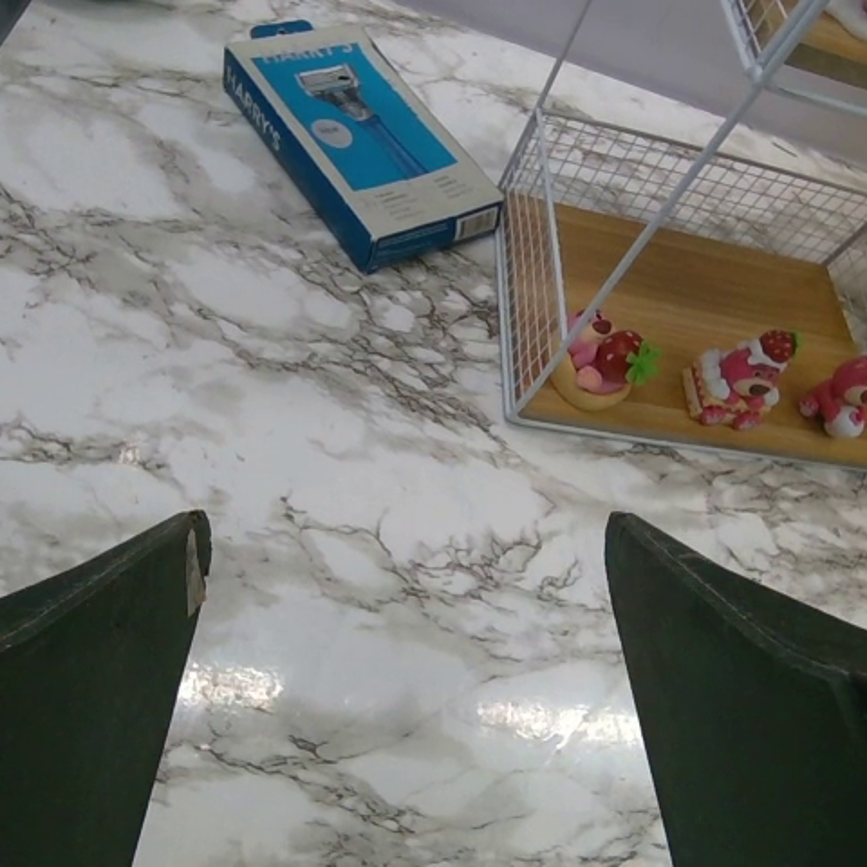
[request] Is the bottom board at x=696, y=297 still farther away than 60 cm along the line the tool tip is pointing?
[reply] no
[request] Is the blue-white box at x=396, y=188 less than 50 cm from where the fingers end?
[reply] yes
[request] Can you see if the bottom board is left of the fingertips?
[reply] no
